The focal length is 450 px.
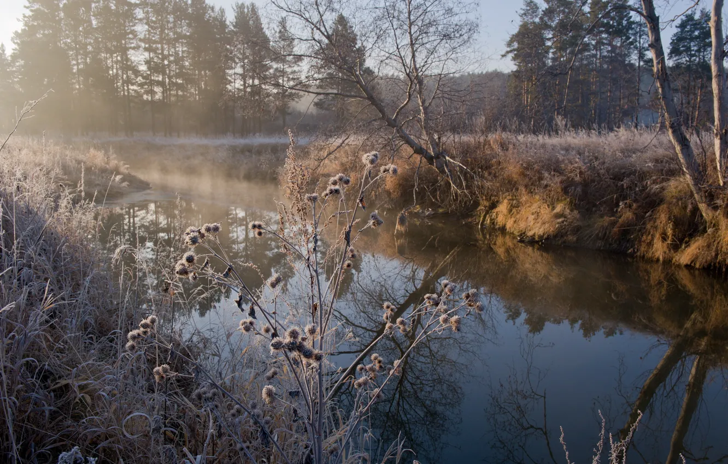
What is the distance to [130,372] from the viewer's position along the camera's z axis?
3008 mm

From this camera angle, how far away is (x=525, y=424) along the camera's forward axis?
357 centimetres

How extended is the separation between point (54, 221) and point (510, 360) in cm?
499

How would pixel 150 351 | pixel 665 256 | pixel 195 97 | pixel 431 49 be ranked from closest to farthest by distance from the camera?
1. pixel 150 351
2. pixel 665 256
3. pixel 431 49
4. pixel 195 97

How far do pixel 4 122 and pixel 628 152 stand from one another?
114ft

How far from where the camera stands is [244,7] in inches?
1180

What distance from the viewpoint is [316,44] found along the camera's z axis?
396 inches

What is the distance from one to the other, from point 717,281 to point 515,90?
17.1m

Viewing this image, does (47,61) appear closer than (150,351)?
No

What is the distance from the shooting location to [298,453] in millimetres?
2455

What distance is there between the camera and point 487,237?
9.77 meters

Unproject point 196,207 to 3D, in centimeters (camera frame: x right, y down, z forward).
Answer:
(-469, -68, 1259)

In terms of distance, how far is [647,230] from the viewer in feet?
25.9

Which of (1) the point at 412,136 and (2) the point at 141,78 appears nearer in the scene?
(1) the point at 412,136

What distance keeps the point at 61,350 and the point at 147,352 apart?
593 millimetres

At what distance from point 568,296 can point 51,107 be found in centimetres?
3345

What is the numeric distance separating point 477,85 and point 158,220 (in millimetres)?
8297

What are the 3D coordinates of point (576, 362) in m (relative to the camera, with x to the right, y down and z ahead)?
(2.16, 1.32, 4.56)

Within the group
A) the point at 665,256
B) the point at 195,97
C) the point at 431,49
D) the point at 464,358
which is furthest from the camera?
the point at 195,97

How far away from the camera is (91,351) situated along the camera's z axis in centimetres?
315

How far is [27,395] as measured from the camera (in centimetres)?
244

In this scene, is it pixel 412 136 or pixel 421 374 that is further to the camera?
pixel 412 136

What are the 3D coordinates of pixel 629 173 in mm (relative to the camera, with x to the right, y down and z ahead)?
(5182, -1137, 8773)
